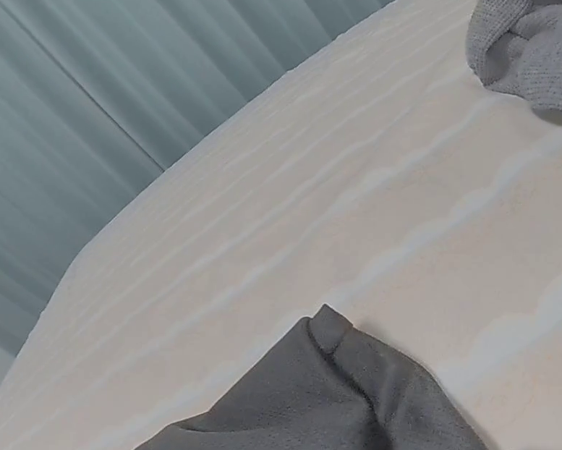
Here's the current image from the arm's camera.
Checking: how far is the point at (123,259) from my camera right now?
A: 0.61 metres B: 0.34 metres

A

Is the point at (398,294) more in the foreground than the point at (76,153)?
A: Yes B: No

A

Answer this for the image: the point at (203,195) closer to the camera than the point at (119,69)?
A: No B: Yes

B

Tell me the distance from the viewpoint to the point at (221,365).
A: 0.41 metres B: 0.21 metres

B

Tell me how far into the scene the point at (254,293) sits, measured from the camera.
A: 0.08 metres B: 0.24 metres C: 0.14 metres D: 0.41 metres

B

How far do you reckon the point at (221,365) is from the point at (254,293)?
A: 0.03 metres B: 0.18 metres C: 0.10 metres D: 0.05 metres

D

